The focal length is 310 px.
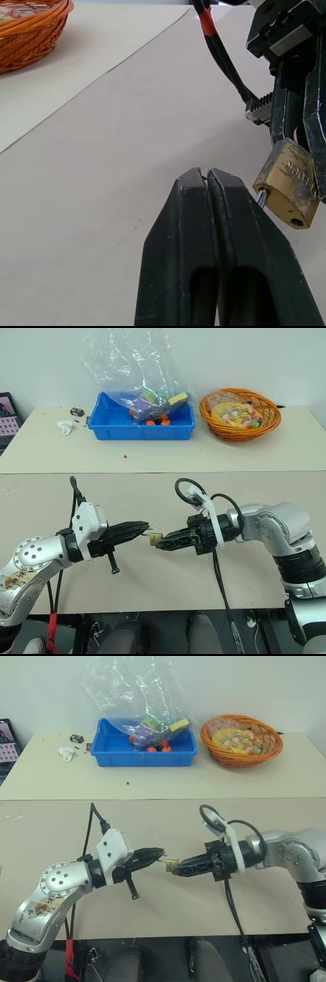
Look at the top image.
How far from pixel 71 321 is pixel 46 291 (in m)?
0.027

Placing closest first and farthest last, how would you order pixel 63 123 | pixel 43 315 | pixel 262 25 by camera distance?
pixel 262 25, pixel 43 315, pixel 63 123

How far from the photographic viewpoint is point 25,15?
471 mm

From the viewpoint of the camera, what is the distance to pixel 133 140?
296 mm

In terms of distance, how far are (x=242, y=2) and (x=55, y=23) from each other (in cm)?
39.8

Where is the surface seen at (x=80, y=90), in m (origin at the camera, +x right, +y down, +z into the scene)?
(-0.104, -0.092, 0.393)

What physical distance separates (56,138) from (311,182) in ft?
0.878

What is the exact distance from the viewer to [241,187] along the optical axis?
0.272 ft

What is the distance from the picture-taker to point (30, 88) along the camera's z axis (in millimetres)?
411

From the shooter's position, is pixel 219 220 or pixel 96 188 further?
pixel 96 188

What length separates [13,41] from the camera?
42.5cm

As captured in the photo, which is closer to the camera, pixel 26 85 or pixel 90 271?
pixel 90 271

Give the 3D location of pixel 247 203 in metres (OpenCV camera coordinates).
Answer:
(0.020, 0.010, 0.073)

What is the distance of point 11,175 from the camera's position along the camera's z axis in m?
0.276

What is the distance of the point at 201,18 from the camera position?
6.75 inches

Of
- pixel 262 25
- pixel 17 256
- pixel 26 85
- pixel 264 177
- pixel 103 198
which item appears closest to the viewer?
pixel 264 177

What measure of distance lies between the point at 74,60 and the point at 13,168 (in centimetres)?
25.0

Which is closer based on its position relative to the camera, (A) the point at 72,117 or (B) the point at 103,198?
(B) the point at 103,198

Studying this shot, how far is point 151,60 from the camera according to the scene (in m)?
0.443

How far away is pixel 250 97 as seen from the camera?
198 mm

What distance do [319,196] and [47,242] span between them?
17.9 centimetres

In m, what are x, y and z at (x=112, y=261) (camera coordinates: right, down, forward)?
(-0.032, 0.062, 0.195)

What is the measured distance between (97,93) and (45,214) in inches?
7.56
